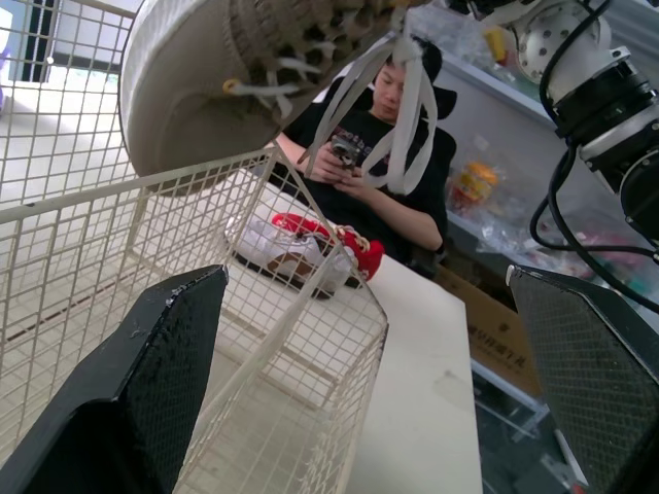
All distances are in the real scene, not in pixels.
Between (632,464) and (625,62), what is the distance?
0.344m

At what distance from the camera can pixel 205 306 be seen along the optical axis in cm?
8.7

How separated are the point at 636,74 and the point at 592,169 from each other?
0.238 feet

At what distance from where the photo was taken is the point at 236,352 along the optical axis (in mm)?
350

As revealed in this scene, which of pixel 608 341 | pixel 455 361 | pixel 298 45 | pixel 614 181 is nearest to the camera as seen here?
pixel 608 341

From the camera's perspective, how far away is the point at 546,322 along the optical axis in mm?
85

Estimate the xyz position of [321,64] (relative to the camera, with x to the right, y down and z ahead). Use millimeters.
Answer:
(-5, -89, 200)

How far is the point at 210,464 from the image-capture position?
10.48 inches

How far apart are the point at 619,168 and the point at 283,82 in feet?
0.892

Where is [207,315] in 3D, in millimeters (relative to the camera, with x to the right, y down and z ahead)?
(-27, 15, 88)

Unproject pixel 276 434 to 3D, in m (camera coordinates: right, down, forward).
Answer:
(-0.043, 0.147, 0.313)

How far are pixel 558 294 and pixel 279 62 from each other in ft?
0.529

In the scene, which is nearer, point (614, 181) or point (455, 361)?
point (614, 181)

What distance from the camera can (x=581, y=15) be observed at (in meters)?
0.308

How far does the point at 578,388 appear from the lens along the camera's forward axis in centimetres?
7.3

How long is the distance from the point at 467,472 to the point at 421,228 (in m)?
0.740

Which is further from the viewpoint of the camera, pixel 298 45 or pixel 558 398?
pixel 298 45

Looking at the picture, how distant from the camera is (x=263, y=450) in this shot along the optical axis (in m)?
0.295

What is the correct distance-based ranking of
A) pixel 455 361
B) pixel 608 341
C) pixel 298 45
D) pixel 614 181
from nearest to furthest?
1. pixel 608 341
2. pixel 298 45
3. pixel 614 181
4. pixel 455 361

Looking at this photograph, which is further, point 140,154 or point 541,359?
point 140,154

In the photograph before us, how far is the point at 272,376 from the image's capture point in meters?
0.356

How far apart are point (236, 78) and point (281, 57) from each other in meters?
0.023

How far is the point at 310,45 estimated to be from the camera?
189mm
